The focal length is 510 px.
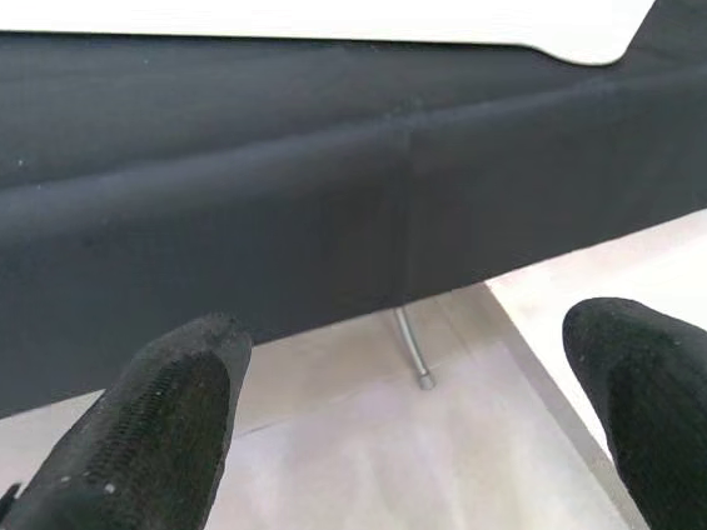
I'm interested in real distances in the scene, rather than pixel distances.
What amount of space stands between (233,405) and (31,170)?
0.530 ft

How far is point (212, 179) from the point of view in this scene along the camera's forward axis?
21.2 centimetres

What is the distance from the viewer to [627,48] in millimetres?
280

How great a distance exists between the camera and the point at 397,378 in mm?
913

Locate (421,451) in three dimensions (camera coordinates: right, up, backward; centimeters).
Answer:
(11.2, -30.8, -83.4)

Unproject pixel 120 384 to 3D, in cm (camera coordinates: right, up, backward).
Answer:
(-3.2, -1.7, -7.2)

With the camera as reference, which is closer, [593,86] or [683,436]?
[683,436]

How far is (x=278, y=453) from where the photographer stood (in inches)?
32.44

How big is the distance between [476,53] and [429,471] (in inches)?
27.84

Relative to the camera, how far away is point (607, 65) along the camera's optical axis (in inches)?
10.54

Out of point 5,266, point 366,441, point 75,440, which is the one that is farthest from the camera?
point 366,441

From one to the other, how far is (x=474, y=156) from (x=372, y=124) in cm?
5.6

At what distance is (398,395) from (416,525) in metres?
0.209

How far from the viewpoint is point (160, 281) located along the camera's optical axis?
9.18 inches

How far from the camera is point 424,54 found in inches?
10.52

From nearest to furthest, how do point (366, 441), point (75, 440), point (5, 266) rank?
1. point (75, 440)
2. point (5, 266)
3. point (366, 441)

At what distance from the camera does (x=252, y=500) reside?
0.781 metres

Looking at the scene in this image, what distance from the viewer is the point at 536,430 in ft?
2.850

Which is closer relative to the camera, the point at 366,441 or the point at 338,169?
the point at 338,169

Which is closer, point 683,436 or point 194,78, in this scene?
point 683,436

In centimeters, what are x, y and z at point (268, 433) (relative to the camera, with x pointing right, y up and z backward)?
(-13.9, -27.7, -84.3)

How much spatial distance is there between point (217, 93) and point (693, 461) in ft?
0.744

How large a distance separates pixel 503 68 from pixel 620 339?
0.219 meters
